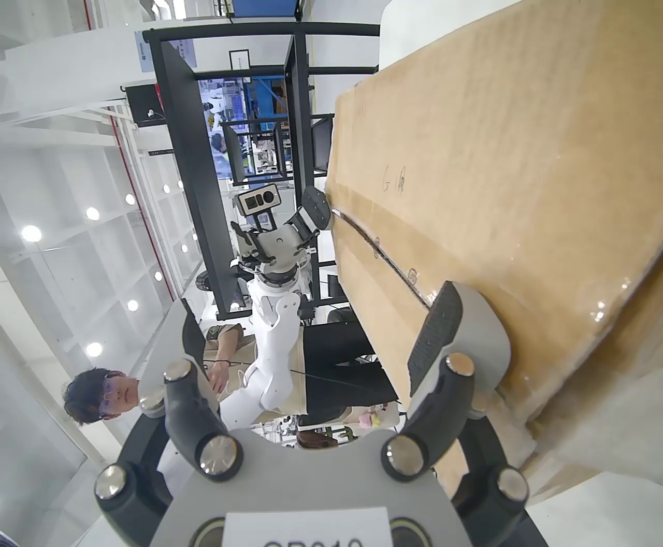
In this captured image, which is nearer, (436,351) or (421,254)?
(436,351)

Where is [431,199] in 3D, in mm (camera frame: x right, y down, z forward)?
(53, -35, 119)

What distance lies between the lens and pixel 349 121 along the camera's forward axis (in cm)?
24.1

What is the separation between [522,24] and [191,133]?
32.63 inches

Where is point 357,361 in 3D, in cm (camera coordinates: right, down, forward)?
(14.1, 36.3, 102.3)

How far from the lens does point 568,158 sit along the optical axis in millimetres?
61

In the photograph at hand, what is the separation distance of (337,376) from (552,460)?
93.6 cm

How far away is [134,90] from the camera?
2.702m

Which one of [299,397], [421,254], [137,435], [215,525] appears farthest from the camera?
[299,397]

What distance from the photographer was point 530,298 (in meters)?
0.071

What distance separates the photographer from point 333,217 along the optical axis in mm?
329

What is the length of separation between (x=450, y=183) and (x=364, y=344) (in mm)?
978

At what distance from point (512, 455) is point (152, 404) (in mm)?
121

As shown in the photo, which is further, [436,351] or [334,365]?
[334,365]

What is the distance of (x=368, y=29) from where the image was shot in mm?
590

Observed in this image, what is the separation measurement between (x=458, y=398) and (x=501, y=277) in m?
0.042

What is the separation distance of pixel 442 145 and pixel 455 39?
0.143ft

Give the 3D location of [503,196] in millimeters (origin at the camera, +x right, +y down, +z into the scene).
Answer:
(59, -25, 78)

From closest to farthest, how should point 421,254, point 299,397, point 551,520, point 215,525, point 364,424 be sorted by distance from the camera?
point 215,525
point 421,254
point 551,520
point 299,397
point 364,424

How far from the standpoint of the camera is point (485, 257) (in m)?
0.087

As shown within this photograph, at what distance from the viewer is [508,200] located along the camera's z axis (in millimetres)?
76

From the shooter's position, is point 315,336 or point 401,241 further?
point 315,336

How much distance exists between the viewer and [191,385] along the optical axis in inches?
2.92
